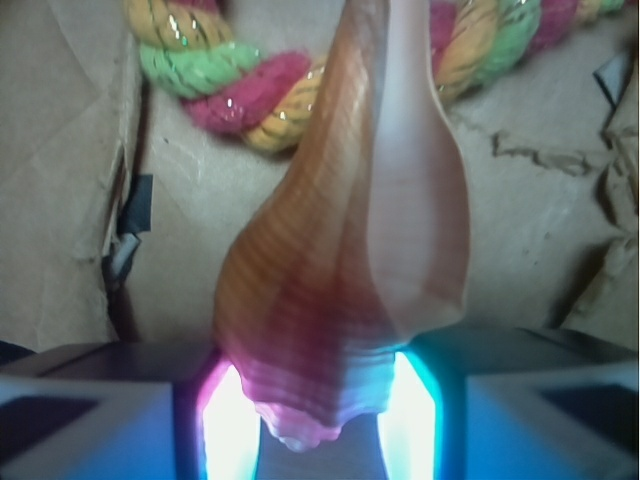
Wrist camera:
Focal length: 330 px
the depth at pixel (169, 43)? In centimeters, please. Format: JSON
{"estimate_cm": 6.1}
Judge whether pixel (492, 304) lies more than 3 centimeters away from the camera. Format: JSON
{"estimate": true}
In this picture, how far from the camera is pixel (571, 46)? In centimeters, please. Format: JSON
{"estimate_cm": 6.2}
